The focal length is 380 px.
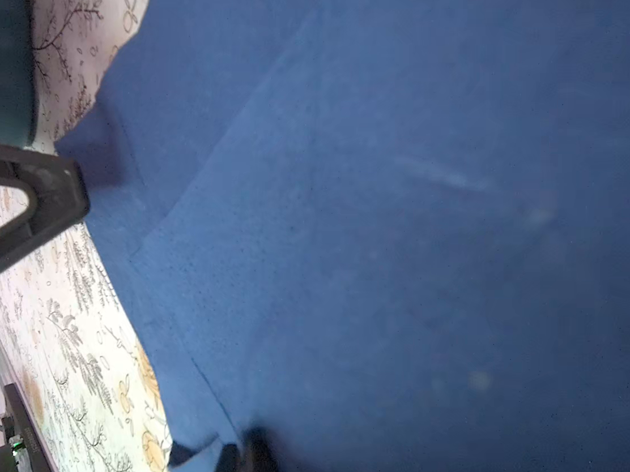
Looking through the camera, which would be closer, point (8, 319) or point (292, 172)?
point (292, 172)

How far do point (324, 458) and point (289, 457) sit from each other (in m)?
0.011

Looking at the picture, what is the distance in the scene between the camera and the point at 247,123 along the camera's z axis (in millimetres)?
72

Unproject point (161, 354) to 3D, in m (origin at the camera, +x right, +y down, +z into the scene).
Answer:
(-0.048, 0.035, 0.112)

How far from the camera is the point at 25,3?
16.5 cm

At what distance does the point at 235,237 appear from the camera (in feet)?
0.258

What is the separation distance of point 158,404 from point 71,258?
96 mm

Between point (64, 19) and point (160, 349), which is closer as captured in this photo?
point (160, 349)

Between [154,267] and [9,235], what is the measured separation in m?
0.039

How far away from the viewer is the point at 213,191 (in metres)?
0.081

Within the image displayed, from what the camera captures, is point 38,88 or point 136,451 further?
point 38,88

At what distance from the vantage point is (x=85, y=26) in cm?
13.3

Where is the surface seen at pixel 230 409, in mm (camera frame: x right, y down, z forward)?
(-22, 42, 94)

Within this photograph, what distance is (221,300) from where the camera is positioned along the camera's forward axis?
0.087m

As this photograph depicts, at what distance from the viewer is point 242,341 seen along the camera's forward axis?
86 millimetres

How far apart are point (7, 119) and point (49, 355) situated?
0.501ft

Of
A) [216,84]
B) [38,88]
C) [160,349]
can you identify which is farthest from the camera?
[38,88]

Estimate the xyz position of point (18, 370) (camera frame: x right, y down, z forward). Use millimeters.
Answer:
(-295, 127, 328)

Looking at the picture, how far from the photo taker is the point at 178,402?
11.1 centimetres

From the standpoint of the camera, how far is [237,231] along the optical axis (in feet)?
0.256

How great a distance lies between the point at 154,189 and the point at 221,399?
5.6 centimetres

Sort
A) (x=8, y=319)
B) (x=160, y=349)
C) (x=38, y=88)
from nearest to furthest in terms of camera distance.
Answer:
(x=160, y=349) → (x=38, y=88) → (x=8, y=319)
